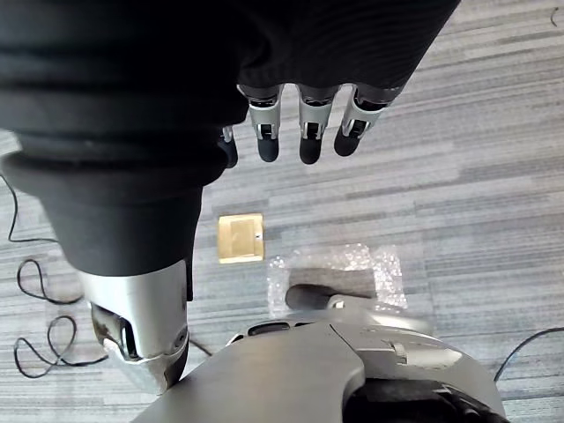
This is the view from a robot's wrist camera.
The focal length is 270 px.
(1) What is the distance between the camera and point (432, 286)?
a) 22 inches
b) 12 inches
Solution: a)
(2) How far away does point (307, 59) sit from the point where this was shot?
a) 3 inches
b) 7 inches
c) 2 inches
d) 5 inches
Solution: a)
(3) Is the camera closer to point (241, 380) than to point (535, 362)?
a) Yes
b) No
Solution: a)
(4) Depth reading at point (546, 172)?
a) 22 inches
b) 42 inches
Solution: a)
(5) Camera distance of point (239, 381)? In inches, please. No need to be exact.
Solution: 3 inches
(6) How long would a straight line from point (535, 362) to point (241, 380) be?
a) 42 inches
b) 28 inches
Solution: b)
